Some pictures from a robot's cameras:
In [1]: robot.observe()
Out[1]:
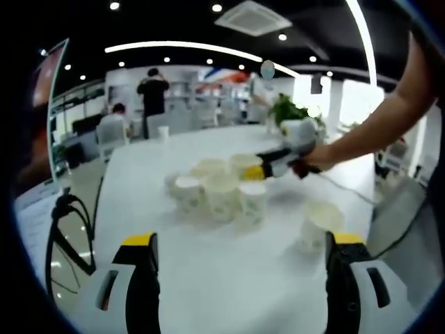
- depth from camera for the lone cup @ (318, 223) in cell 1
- Approximately 7.5 inches.
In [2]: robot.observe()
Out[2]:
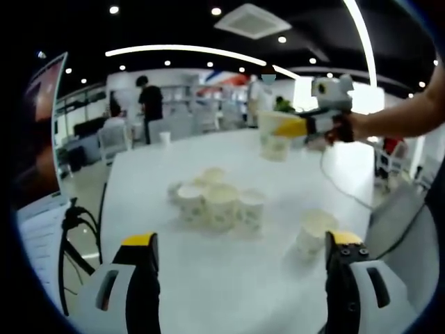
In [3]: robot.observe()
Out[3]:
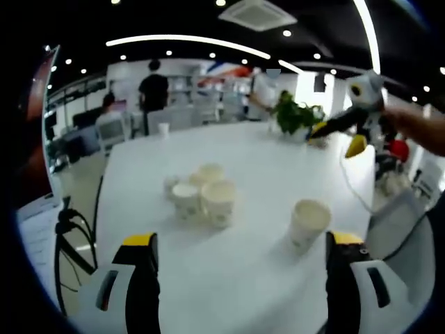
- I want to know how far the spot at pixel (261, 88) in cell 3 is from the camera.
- Approximately 58.4 inches.
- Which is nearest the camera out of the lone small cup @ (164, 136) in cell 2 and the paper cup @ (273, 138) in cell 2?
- The paper cup.
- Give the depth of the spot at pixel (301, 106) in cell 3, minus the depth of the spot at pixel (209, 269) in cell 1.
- 22.8 inches.
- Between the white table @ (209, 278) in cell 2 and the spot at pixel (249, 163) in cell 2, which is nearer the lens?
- The white table @ (209, 278) in cell 2.
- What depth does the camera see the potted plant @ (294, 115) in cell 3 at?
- Approximately 30.7 inches.
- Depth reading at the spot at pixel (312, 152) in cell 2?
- Approximately 33.6 inches.
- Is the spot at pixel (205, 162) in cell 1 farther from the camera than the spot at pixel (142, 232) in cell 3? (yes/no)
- Yes.
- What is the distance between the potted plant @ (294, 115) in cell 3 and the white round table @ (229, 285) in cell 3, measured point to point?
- Approximately 33.7 inches.
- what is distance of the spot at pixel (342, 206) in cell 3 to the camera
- Approximately 14.3 inches.
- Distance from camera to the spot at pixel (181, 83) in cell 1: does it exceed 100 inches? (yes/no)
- Yes.
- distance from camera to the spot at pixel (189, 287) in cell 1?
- Approximately 6.3 inches.
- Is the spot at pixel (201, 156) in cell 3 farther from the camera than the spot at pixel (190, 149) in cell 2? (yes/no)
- No.
